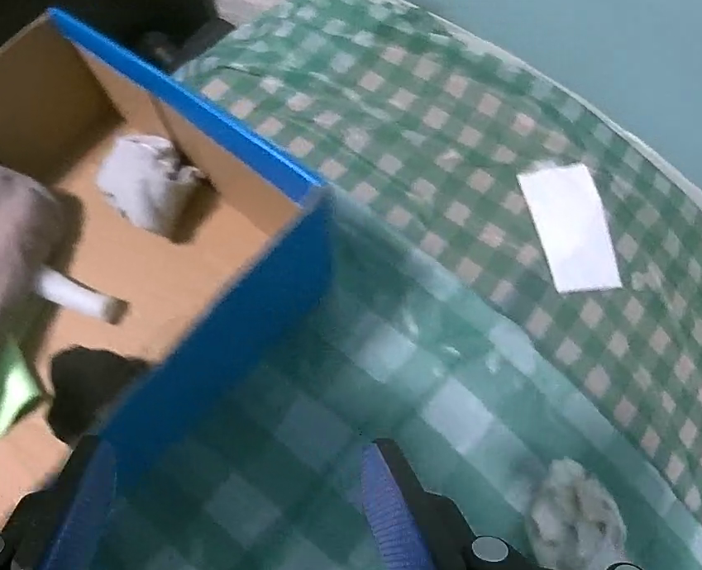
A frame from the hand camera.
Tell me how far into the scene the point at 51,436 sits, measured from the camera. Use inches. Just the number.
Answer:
10.2
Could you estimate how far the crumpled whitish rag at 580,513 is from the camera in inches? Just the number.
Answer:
8.5
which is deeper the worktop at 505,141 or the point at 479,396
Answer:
worktop at 505,141
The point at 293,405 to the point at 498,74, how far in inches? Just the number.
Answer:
26.2
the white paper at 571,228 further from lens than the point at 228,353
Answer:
yes
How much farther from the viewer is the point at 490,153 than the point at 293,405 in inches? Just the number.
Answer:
18.0
